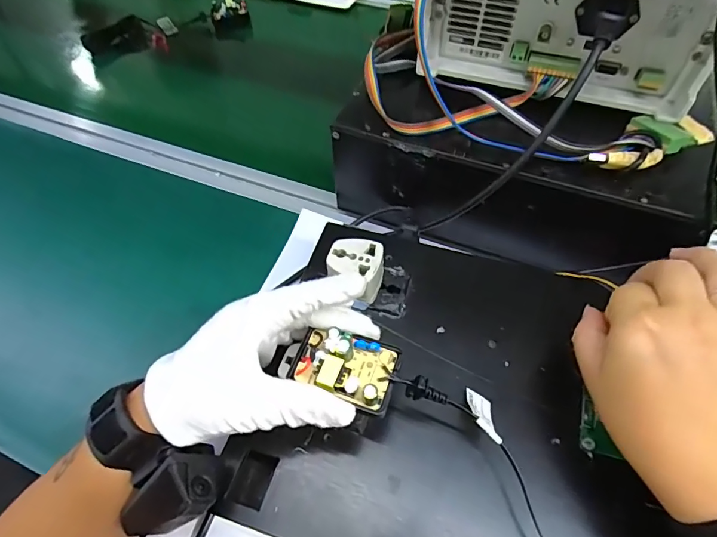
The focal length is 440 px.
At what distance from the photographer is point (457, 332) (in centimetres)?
31.9

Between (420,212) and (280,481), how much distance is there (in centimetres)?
25.6

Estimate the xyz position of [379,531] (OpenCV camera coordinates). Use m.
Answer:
(0.012, 0.151, 0.250)

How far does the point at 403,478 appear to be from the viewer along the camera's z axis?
26.4 centimetres

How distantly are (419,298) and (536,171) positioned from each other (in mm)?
133

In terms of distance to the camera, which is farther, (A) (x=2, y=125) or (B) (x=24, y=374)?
(A) (x=2, y=125)

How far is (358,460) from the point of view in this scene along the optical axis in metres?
0.273

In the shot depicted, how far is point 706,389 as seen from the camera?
202mm

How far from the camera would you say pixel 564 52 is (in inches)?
13.63

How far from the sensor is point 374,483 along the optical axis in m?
0.265

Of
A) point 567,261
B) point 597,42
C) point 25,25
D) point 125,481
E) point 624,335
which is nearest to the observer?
point 624,335

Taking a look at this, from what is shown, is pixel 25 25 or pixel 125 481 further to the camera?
pixel 25 25

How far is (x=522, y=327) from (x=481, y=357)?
0.038 metres

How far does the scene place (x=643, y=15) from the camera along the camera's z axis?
311 millimetres

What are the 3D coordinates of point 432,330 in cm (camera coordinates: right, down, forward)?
(5.4, 4.5, 32.0)

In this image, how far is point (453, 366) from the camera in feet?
1.001

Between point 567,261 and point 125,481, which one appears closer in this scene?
point 125,481

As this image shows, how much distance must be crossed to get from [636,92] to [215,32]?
0.613m

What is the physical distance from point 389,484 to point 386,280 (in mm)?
142

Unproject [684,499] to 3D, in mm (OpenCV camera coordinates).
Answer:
(149, 106, 201)

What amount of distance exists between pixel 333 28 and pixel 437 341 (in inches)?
25.64

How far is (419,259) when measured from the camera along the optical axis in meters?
0.353

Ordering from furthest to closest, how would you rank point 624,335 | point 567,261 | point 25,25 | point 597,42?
point 25,25 > point 567,261 > point 597,42 > point 624,335
